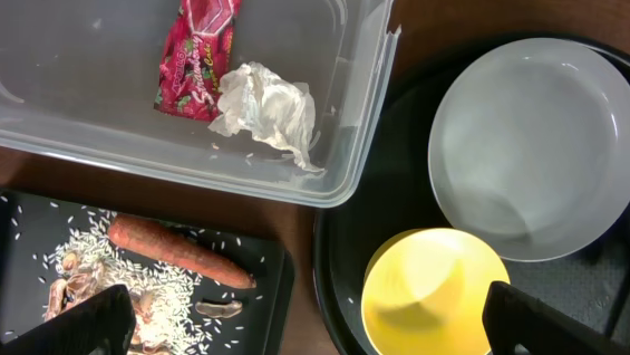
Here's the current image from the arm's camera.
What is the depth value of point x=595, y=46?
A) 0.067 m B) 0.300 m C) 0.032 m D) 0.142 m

B)

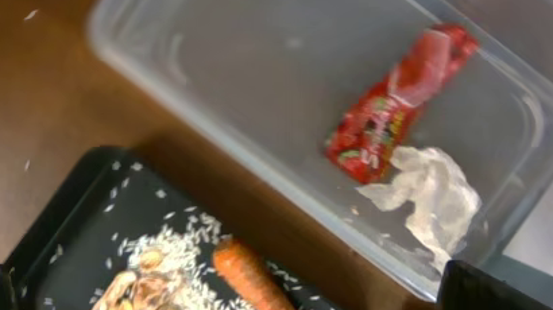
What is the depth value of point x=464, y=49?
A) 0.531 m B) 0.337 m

B)

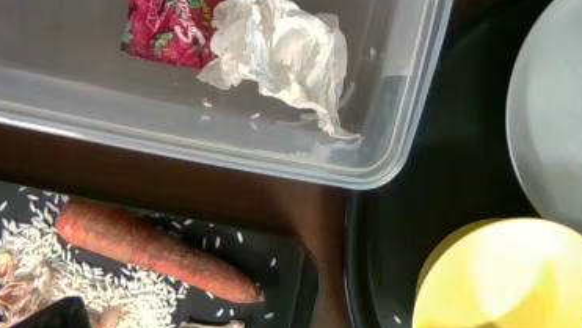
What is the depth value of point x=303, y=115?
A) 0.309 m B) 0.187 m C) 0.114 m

A)

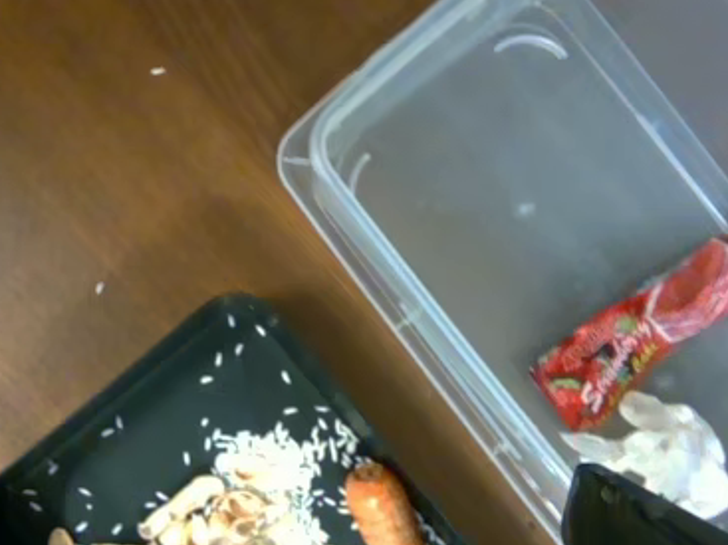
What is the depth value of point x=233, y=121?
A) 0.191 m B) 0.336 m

B)

